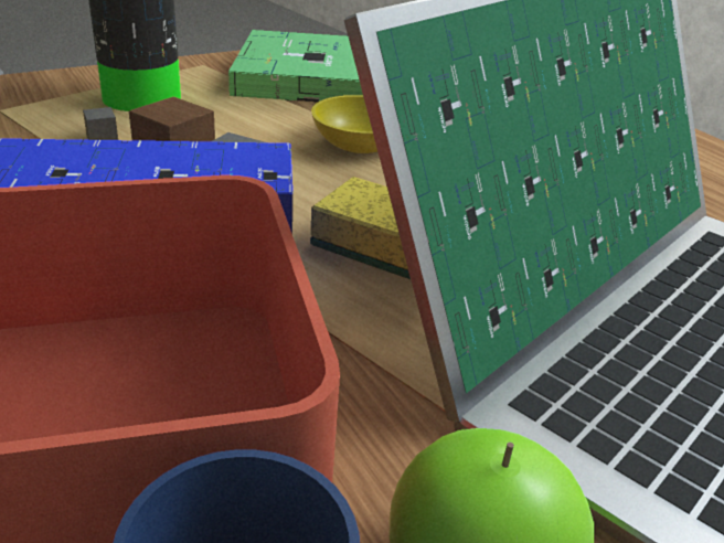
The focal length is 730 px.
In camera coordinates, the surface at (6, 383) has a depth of 36.4cm.
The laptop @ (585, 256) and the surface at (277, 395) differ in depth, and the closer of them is the surface at (277, 395).
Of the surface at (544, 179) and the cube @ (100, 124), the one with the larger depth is the cube @ (100, 124).
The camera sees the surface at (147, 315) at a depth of 42.1cm.
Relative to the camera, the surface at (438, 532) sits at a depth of 24.5cm.
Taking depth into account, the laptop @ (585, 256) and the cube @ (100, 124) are 41.0cm apart.
